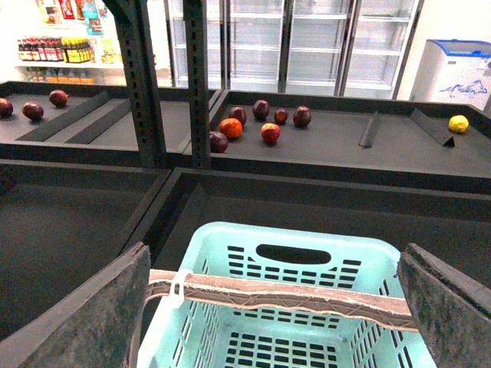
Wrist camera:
**Question:** Looking at the image, how far left or right of the fingertips is the basket @ (230, 238)? Tell me briefly.
**Answer:** 3 centimetres left, more or less.

**Question:** I'm the arm. In my wrist camera, how far is the handle @ (292, 295) above or below where I'm pointing? Tell me briefly.
**Answer:** 10 centimetres down relative to the gripper axis.

**Question:** Would you need to slide right to line up with the handle @ (292, 295)? True or false?
**Answer:** true

**Question:** Along the approach axis only, how far from the fingertips to the basket @ (230, 238)? Tell me briefly.
**Answer:** Close to 28 centimetres.

**Question:** What is the forward (approach-axis) distance from the jaw tips to the handle @ (292, 295)? Answer in a sentence.
**Answer:** The handle @ (292, 295) is 6 centimetres ahead.

